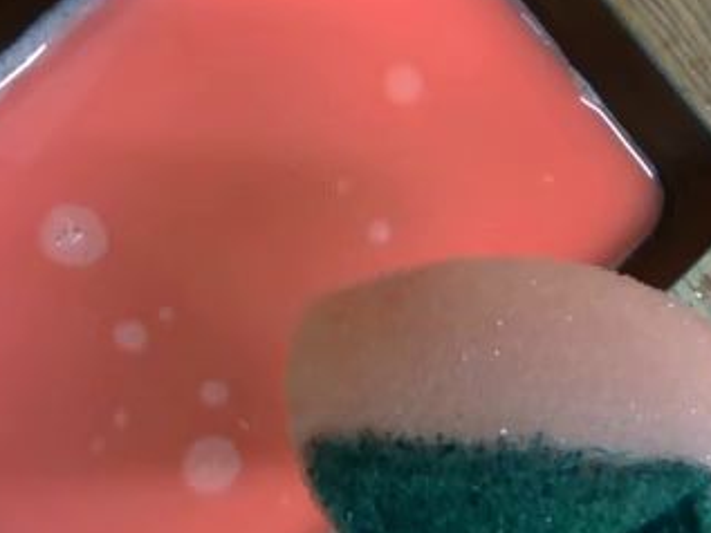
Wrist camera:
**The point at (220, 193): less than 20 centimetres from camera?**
no

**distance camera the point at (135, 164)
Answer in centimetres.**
23.6 centimetres.

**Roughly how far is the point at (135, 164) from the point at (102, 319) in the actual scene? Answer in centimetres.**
Around 4.8 centimetres, point to point.

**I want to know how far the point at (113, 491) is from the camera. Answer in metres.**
0.237 metres or so.

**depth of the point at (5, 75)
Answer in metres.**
The point at (5, 75) sits about 0.233 metres away.

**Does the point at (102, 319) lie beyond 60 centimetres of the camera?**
no

